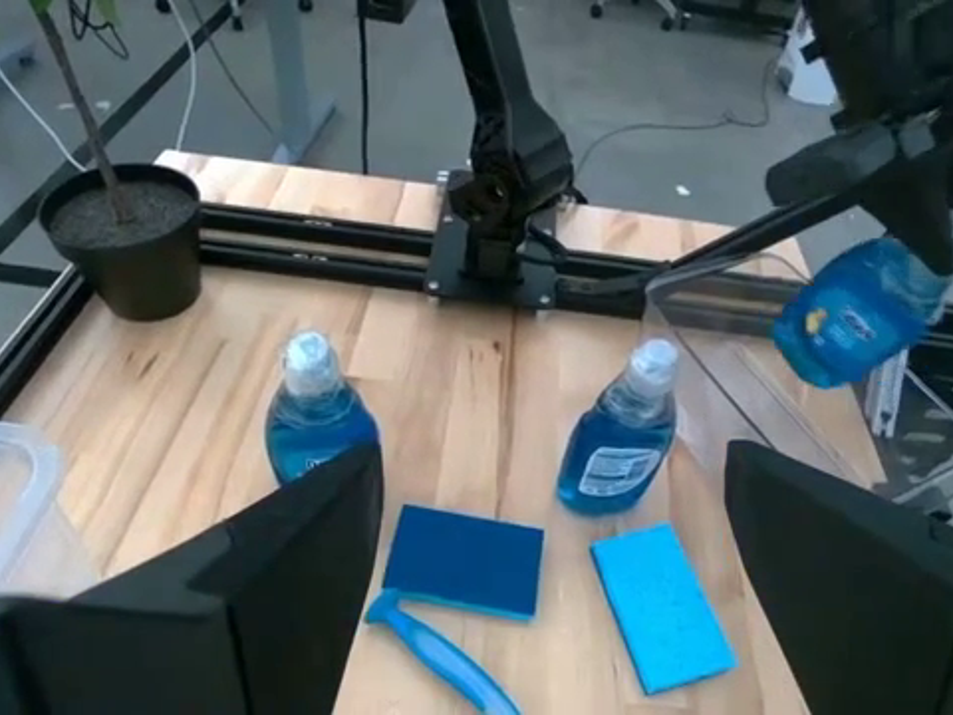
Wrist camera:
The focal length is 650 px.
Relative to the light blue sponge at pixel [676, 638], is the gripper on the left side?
Yes.

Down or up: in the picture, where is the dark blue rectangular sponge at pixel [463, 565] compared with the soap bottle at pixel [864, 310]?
Down.

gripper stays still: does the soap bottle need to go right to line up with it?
No.

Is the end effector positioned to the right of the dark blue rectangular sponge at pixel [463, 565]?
Yes.

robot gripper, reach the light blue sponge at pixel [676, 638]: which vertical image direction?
Down.

